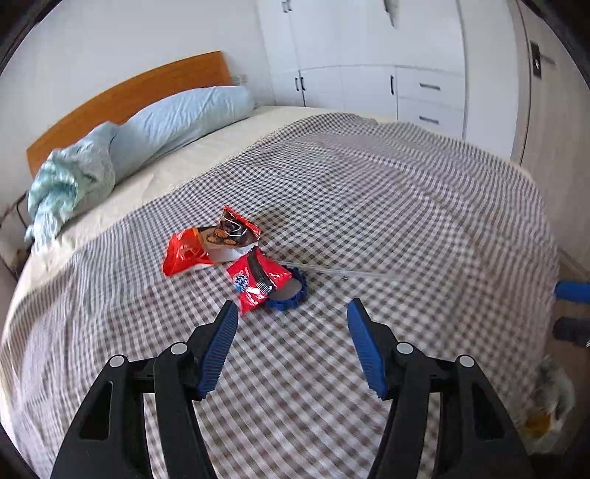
<question>Need depth of pixel (321, 330) from the camera. Use m. Digits only.</question>
<answer>0.203</answer>
<question>Distance of pixel (417, 314) from the lens in m? Digits only.</question>
<answer>0.191</answer>
<question>what's the real distance pixel (137, 255) to pixel (123, 196)
Use m. Digits only.</question>
<answer>0.453</answer>
<question>What's the range from the camera to pixel (126, 172) in m? Digits only.</question>
<answer>0.774</answer>
<question>How far does the camera sit from pixel (137, 255) in m? Digits only.</question>
<answer>0.345</answer>
<question>How far from the camera would you say pixel (454, 112) is in m? Digits only.</question>
<answer>0.792</answer>
<question>Roughly how far is pixel (417, 314) from pixel (145, 178) in the actual scene in m? Digits only.</question>
<answer>0.901</answer>
